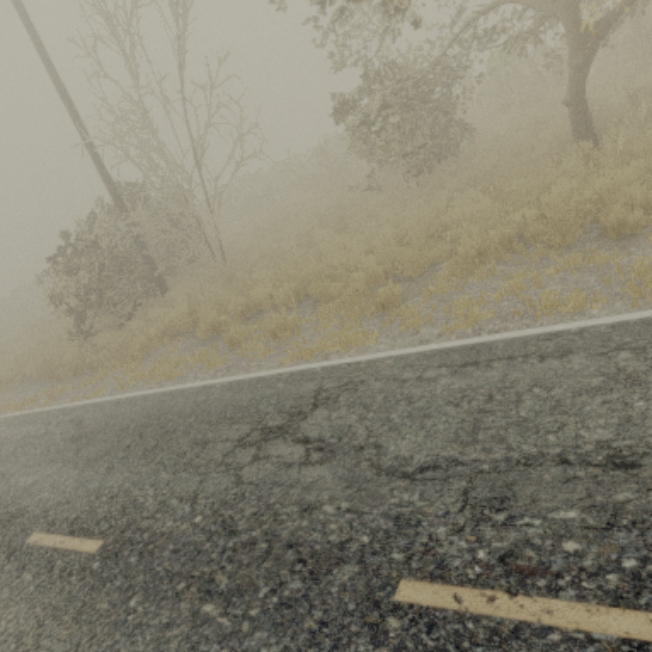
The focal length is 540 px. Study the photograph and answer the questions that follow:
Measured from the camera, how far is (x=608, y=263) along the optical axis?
747 cm

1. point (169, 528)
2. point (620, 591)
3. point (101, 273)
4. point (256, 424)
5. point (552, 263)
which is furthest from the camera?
point (101, 273)

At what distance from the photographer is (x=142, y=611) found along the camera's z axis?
423cm

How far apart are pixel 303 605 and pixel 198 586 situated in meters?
1.09

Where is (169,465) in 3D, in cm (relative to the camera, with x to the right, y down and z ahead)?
(-198, 176, 647)

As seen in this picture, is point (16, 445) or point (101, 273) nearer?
point (16, 445)

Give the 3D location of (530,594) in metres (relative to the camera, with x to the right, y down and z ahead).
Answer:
(1.21, 1.62, 3.25)

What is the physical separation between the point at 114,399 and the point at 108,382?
79.5 inches

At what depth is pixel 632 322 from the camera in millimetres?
5745

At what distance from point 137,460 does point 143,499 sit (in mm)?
1142

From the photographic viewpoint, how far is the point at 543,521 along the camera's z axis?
3732mm

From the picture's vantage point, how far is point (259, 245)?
15797 millimetres

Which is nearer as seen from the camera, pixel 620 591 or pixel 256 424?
pixel 620 591

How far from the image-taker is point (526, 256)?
866 cm

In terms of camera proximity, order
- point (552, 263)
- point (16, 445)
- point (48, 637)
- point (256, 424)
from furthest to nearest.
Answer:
point (16, 445), point (552, 263), point (256, 424), point (48, 637)

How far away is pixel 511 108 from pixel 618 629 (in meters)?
17.3

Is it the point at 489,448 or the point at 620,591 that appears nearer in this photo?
the point at 620,591

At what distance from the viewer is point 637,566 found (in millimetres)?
3218

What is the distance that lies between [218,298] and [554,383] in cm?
968

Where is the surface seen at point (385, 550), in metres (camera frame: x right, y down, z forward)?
(0.44, 1.68, 3.95)

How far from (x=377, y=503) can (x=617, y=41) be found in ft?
59.1

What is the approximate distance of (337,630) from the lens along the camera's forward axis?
3.44 metres

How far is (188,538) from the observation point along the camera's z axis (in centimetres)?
493
